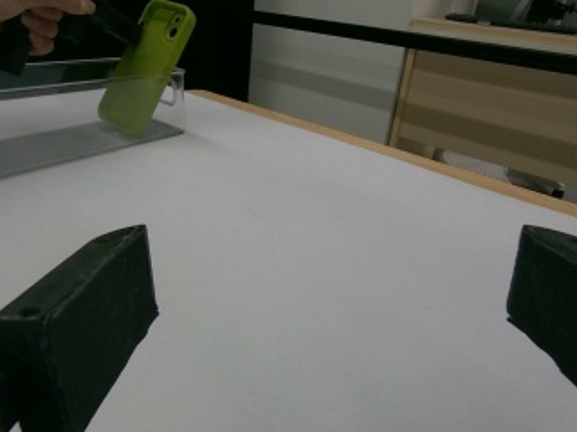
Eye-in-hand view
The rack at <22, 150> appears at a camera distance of 0.346 metres.
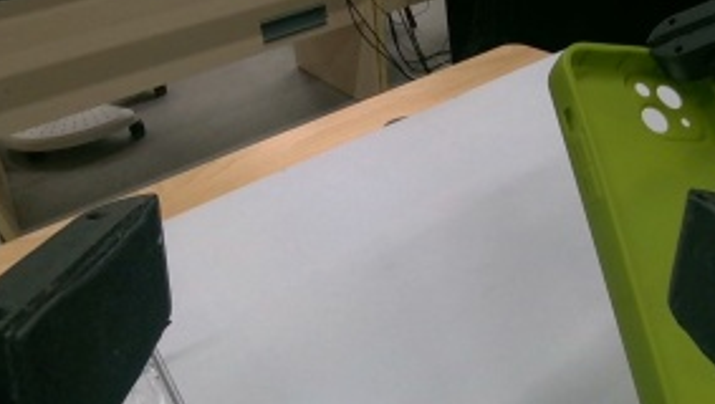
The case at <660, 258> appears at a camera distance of 0.191 metres.
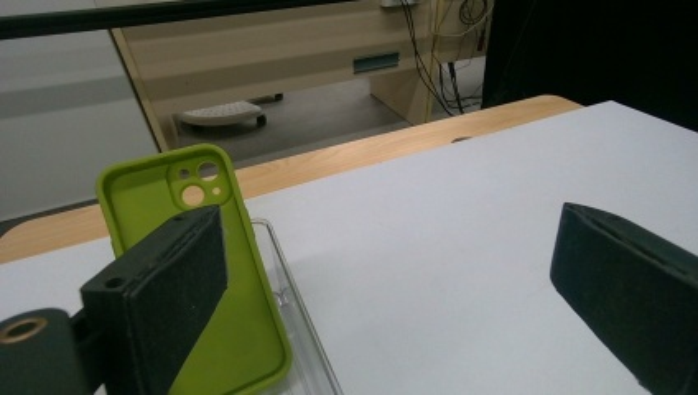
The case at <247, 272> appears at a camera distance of 0.223 metres.
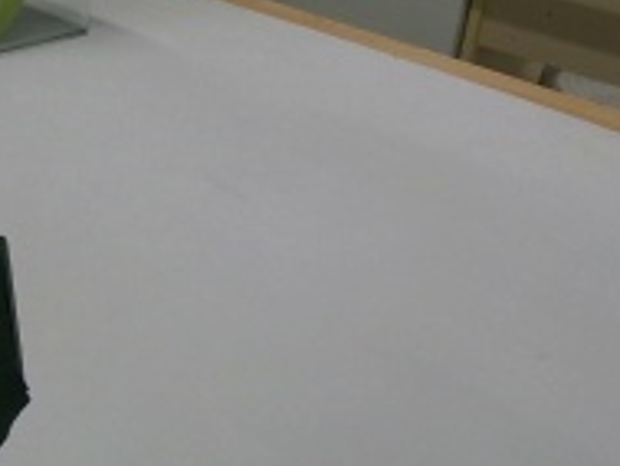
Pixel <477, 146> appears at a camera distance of 0.380 metres.
